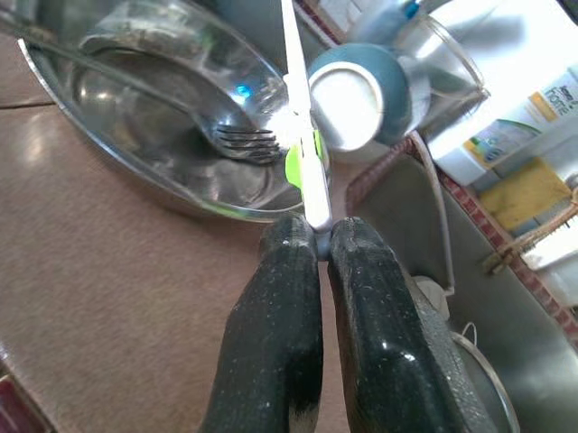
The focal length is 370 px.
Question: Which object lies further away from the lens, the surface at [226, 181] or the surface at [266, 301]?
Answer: the surface at [226, 181]

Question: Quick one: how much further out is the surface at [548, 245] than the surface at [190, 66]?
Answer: 267 millimeters

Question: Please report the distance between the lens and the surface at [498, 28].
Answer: 460 millimeters

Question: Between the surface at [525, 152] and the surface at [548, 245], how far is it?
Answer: 127 millimeters

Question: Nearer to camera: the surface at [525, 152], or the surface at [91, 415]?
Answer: the surface at [91, 415]

